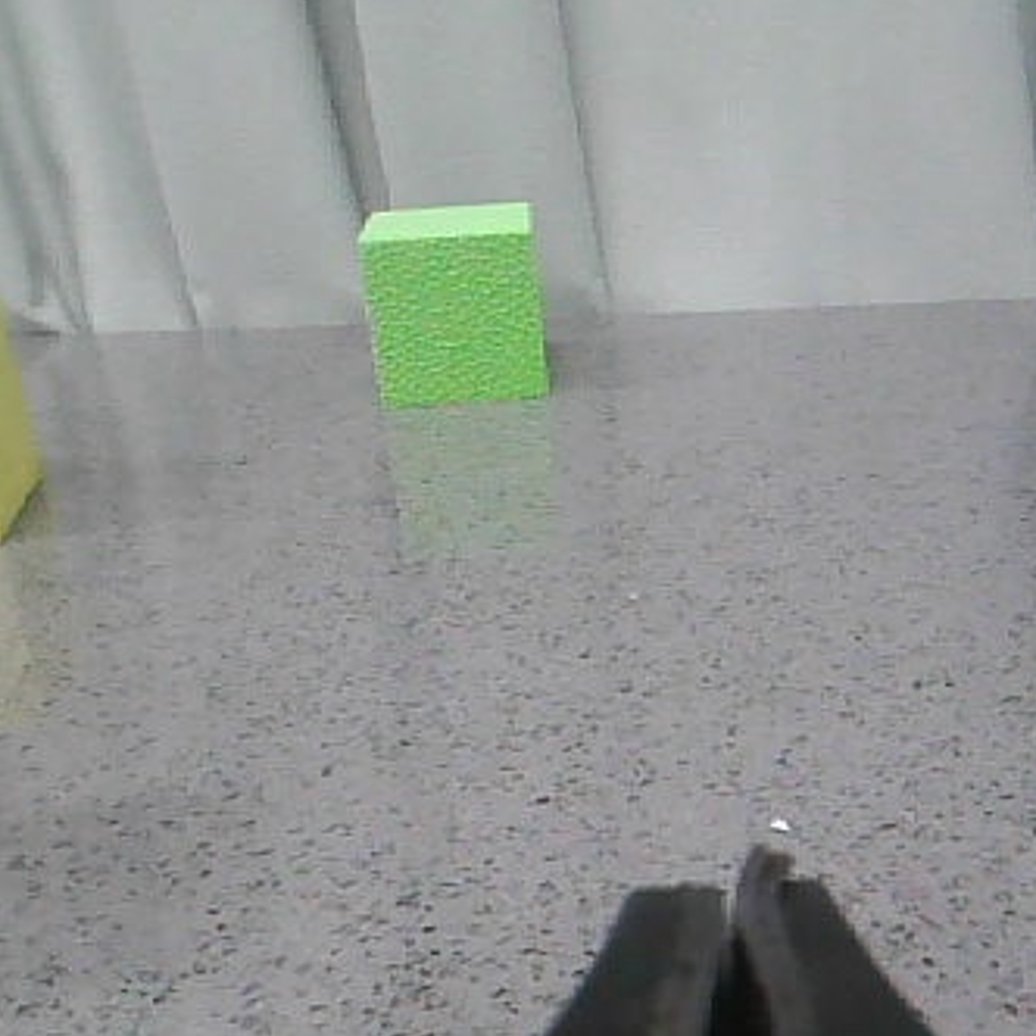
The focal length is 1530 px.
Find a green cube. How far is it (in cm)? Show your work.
Pixel: (454, 276)
Endpoints: (445, 206), (461, 402)
Span in pixels = √((461 − 445)² + (402 − 206)²) = 197 px
Actual span ≈ 7.3 cm
Distance = focal length × actual span / span in pixels = 1530 × 7.3 / 197 = 56.7 cm
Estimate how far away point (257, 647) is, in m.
0.376
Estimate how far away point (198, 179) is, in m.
0.663
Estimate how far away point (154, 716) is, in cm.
34.4
